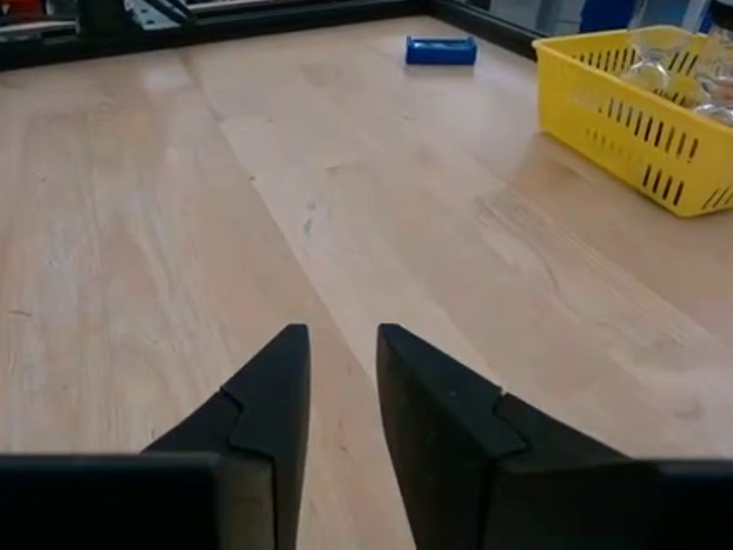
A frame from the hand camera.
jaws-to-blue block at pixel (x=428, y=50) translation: 0.112 m to the right, 0.052 m up, 0.423 m forward.
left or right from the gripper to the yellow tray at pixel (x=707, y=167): Right.
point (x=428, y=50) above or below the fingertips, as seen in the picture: Above.
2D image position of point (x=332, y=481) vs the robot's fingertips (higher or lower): Lower.
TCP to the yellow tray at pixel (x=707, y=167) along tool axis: 0.163 m.
